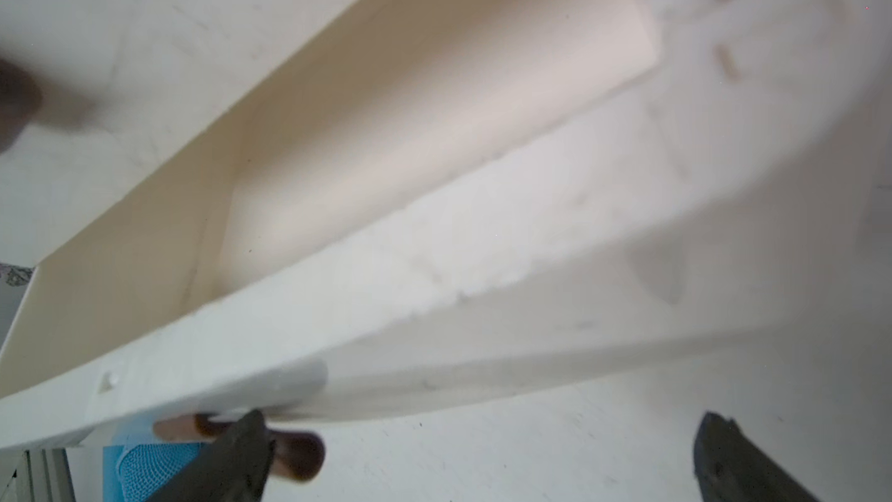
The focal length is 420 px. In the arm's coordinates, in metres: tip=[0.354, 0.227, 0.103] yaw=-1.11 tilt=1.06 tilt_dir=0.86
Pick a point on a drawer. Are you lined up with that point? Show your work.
Drawer: at (544, 179)
Where the gripper would land if it went straight down: (613, 434)
Offset right in the image ≈ 0.043 m (as if seen from straight overhead; perspective puts the point's pixel left of the landing spot)
Offset up in the image ≈ 0.024 m
Image right, in the arm's axes = (cos(yaw), sin(yaw)) = (cos(-1.11), sin(-1.11)) = (0.445, -0.896)
Image up, in the arm's axes = (-sin(yaw), cos(yaw)) = (0.896, 0.445)
Move = offset right × image right + offset up × image up = 0.043 × (0.445, -0.896) + 0.024 × (0.896, 0.445) = (0.041, -0.028) m
Goal = tip + move = (0.354, 0.227) + (0.041, -0.028) = (0.395, 0.199) m
Distance to move = √(0.041² + (-0.028)²) = 0.050 m
Lined up (within 0.02 m)? 0.050 ≥ 0.02, so no
